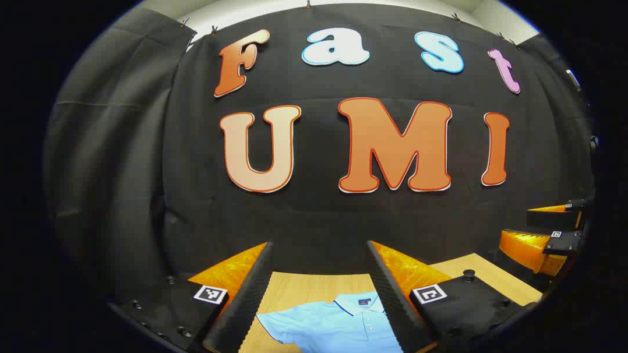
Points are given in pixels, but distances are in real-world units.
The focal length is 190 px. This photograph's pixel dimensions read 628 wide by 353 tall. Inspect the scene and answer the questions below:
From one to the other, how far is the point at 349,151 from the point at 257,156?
1.013 ft

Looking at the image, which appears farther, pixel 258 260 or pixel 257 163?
pixel 257 163

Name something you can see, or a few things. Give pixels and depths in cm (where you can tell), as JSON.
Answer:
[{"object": "wooden table", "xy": [292, 288], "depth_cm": 56.0}, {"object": "light blue polo shirt", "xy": [344, 334]}]

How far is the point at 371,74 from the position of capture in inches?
19.98

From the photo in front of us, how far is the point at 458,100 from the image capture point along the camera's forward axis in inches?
17.42

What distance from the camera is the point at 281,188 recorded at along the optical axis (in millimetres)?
610

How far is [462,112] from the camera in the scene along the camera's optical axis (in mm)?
442

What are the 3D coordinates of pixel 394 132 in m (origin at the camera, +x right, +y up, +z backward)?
(0.240, 0.149, -0.508)

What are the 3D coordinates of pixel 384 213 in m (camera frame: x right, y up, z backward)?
(0.229, -0.138, -0.565)

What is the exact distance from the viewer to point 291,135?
0.577 meters

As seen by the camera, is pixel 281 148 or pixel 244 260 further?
pixel 281 148

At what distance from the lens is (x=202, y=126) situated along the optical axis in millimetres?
645

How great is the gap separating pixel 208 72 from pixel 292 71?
42.7 cm

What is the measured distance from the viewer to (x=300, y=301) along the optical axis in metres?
0.481

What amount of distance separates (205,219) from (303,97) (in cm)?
64.6

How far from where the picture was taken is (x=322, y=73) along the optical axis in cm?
53.7

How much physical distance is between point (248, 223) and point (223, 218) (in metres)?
0.110
